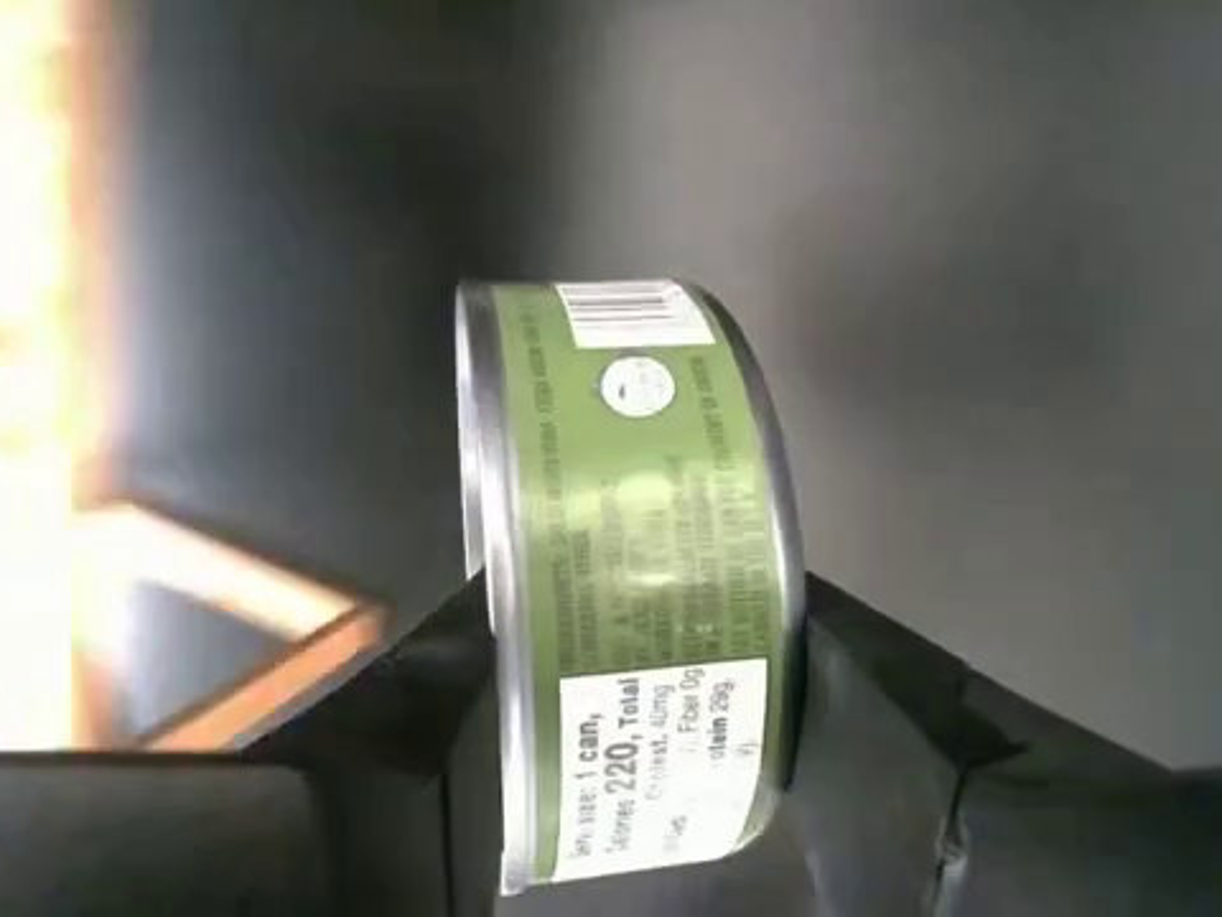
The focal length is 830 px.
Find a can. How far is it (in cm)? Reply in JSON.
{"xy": [630, 518], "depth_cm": 8.7}
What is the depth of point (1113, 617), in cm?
26.8
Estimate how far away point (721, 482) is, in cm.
9.0
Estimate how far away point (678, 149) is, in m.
0.290
